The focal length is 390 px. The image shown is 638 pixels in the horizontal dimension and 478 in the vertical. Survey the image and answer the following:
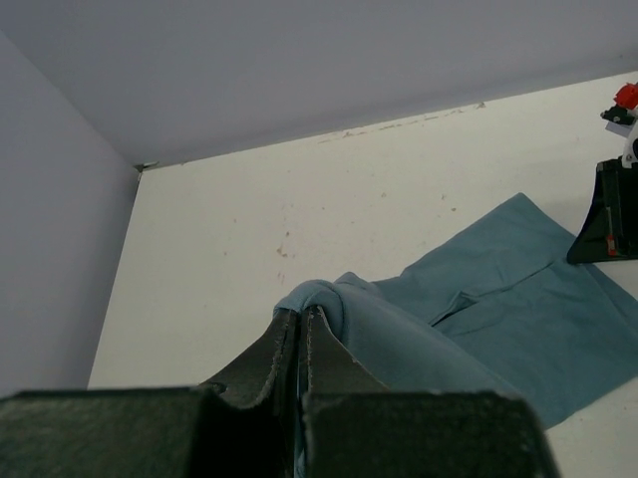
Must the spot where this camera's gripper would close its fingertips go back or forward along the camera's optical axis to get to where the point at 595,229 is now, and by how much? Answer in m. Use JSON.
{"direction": "forward", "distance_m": 0.265}

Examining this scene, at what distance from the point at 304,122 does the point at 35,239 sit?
46.9 cm

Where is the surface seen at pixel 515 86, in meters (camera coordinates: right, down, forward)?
(0.325, -0.267, 0.656)

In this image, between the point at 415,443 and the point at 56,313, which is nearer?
the point at 415,443

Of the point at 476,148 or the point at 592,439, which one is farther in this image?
the point at 476,148

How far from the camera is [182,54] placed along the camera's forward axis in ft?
1.948

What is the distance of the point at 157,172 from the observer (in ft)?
2.519

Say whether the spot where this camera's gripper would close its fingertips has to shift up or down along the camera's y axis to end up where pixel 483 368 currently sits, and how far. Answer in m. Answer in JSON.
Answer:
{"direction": "down", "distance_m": 0.121}

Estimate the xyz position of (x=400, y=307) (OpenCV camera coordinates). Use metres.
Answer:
(0.098, 0.085, 0.509)

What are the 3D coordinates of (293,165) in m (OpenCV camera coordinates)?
(-0.057, -0.136, 0.690)

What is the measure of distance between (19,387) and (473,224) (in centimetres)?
64.9

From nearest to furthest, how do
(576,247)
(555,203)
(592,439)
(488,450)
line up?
(488,450)
(592,439)
(576,247)
(555,203)

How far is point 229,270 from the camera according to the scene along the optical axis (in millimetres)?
611

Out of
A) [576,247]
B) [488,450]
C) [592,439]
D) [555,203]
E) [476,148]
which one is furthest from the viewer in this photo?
[476,148]

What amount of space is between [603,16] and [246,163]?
606 millimetres

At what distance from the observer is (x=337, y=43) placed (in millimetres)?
588

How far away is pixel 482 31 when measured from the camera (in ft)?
1.901

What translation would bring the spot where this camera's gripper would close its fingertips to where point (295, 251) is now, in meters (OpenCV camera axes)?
(-0.038, -0.010, 0.451)

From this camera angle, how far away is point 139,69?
61.3 centimetres

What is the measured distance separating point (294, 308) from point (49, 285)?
0.593 meters

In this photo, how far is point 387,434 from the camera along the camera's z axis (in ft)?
0.103

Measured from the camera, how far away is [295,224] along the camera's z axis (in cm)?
62.5

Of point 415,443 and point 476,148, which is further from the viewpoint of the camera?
point 476,148

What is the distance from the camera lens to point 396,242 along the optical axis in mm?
566

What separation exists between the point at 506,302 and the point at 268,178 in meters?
0.430

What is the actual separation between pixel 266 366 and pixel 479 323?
44.5cm

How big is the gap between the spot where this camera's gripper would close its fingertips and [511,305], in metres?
0.408
